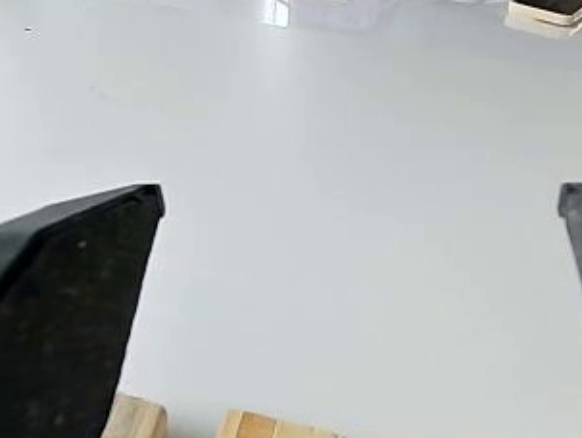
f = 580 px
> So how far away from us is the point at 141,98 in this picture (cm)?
37 centimeters
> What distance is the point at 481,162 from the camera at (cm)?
33 centimeters
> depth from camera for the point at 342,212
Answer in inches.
11 inches
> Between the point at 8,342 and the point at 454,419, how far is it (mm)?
158 millimeters
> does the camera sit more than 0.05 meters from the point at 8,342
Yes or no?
Yes
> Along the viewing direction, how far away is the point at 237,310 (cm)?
23 centimeters
